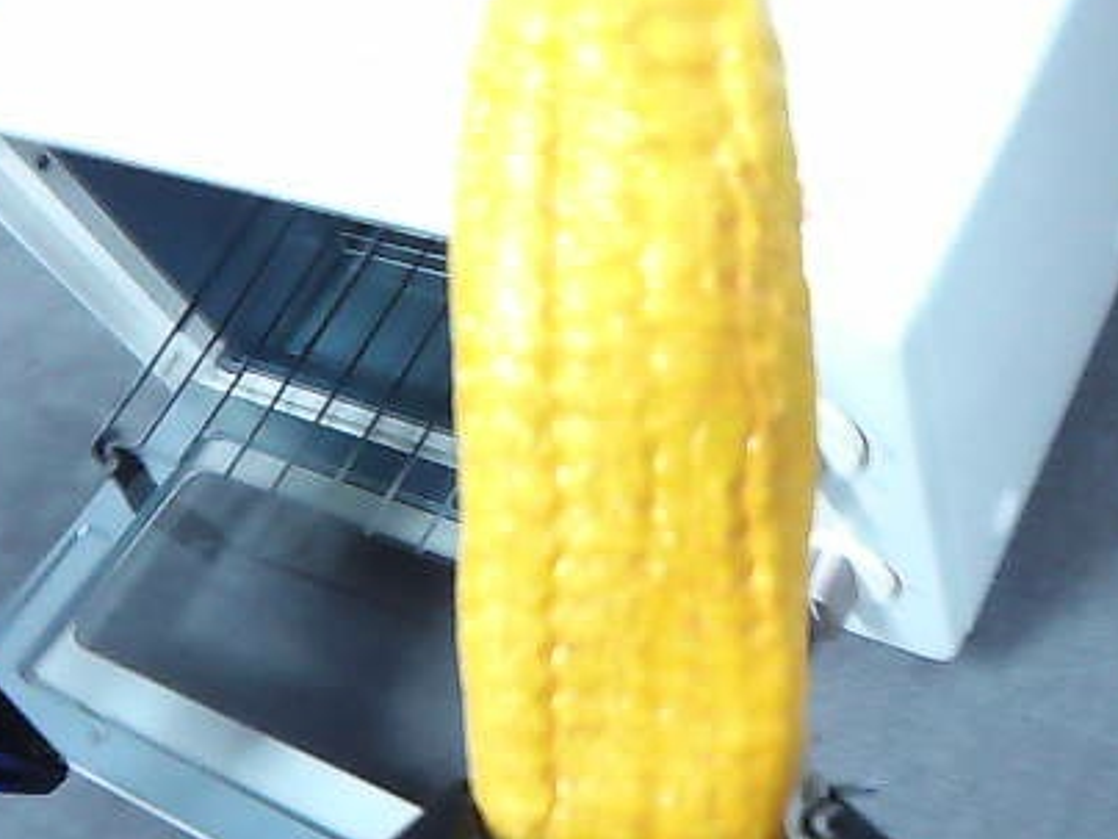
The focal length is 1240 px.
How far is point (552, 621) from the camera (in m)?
0.116
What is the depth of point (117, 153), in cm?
37.9
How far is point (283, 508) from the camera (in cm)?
55.4
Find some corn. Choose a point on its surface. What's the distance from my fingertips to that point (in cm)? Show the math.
Where the fingertips would meet: pixel (643, 812), depth: about 13.4 cm
Corn: pixel (626, 245), depth: about 10.8 cm
Ahead = object depth - fingertip depth = 10.8 - 13.4 = -2.6 cm
Right of the fingertips: about -0.1 cm
Down from the fingertips: about -5.4 cm
Total distance = sqrt(ahead^2 + right^2 + down^2) = sqrt((-2.6)^2 + (-0.1)^2 + (-5.4)^2) = 6.0 cm
